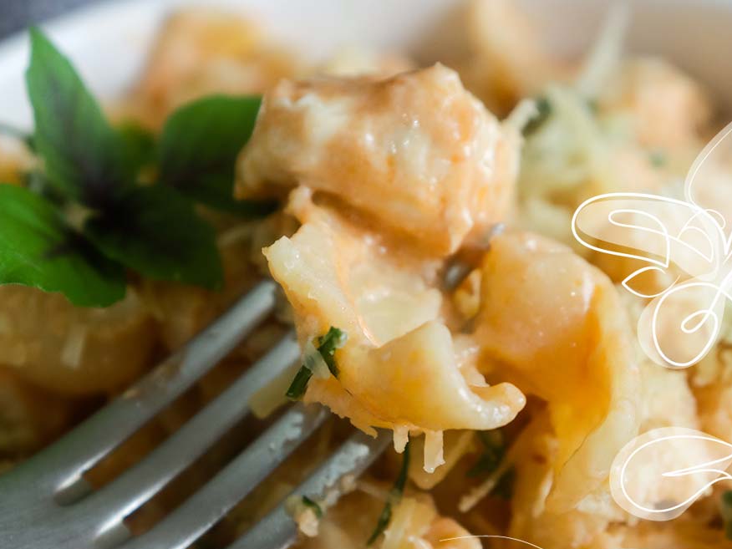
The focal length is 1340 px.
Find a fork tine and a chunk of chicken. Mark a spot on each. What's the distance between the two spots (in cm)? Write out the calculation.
Fork tine: pixel (153, 390), depth ≈ 16.0 cm
Chunk of chicken: pixel (387, 154), depth ≈ 14.9 cm
Difference in the image plane ≈ 3.8 cm
Depth difference = 16.0 − 14.9 = 1.1 cm
Total distance = √(difference in the image plane² + depth difference²) = √(3.8² + 1.1²) = 4.0 cm
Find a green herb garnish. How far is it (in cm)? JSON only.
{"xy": [114, 191], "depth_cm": 17.4}
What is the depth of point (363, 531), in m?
0.157
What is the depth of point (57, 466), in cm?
15.4
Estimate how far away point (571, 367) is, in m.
0.144
